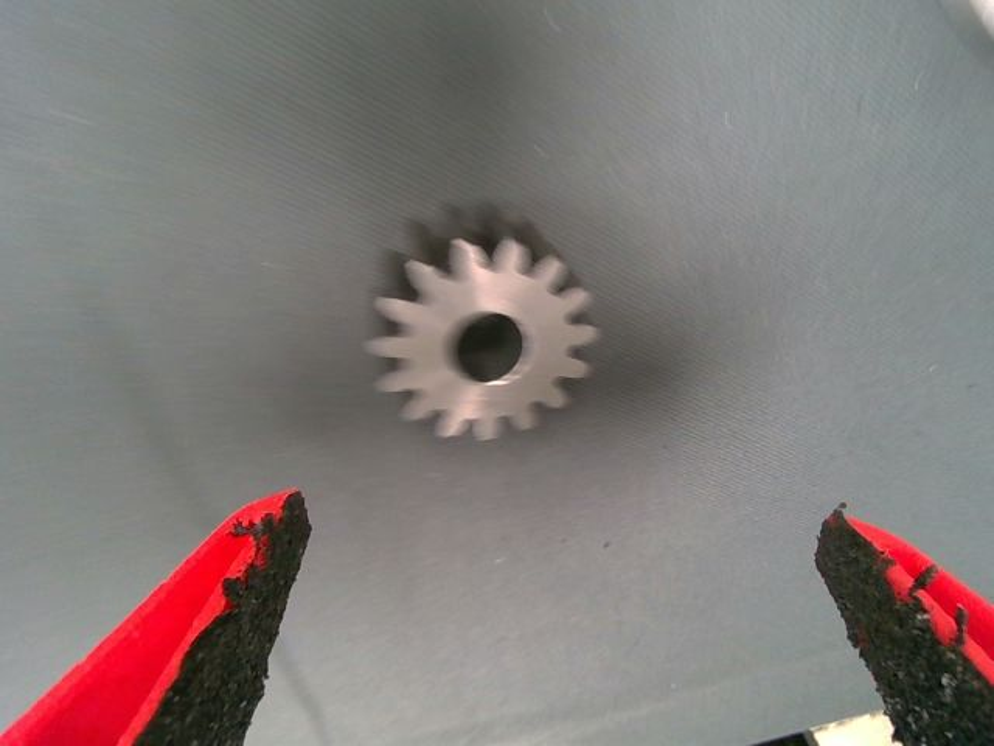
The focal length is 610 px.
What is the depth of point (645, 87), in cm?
11.5
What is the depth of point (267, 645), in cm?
8.1
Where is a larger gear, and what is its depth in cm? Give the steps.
Pixel: (482, 288)
Edge pixels: (375, 339), (594, 339)
Apparent span = 594 - 375 = 219 px
Real span ≈ 3.9 cm
Depth = focal length * real span / apparent span = 610 * 3.9 / 219 = 10.9 cm
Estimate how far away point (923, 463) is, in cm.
18.9
